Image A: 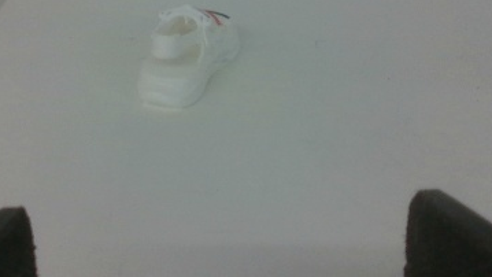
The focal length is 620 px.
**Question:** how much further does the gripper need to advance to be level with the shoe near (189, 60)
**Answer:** Approximately 0.347 m.

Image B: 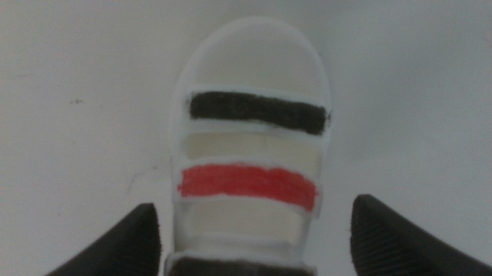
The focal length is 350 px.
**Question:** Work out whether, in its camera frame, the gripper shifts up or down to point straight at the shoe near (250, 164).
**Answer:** Up.

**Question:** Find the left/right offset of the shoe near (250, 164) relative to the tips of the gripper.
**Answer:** 0.003 m to the left.

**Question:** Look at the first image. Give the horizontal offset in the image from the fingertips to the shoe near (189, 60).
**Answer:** 0.015 m to the left.

